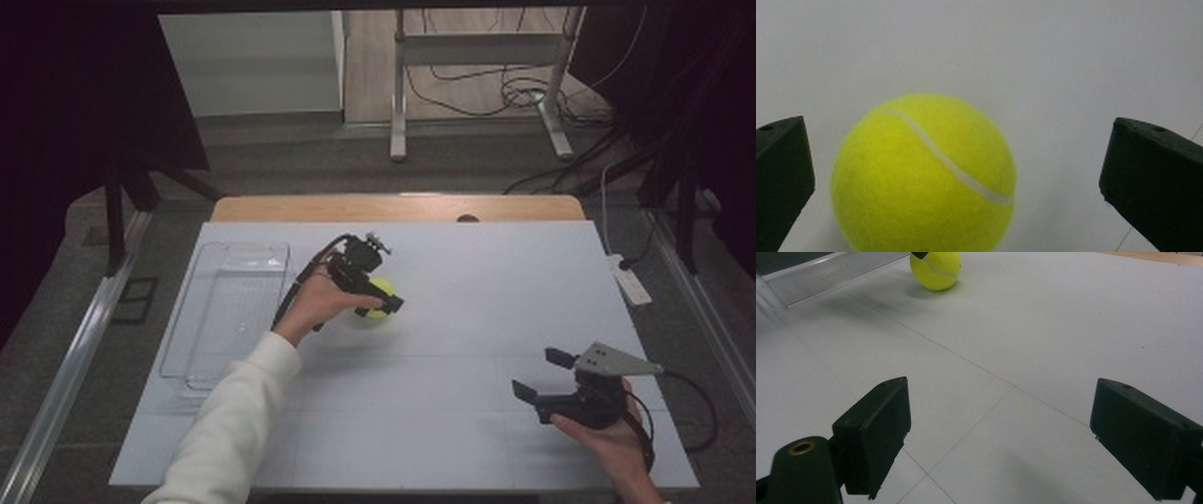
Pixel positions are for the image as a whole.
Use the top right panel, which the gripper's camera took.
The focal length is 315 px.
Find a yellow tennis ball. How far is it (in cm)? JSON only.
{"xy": [922, 186], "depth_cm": 8.8}
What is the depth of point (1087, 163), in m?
0.160
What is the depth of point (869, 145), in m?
0.093
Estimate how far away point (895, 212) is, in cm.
8.9
